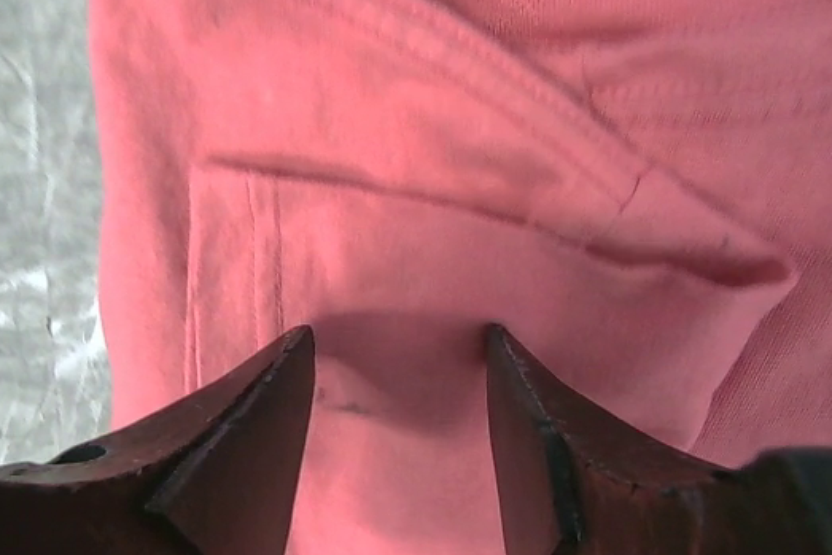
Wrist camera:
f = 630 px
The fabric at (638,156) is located sixty-nine millimetres from the end effector's fingertips.
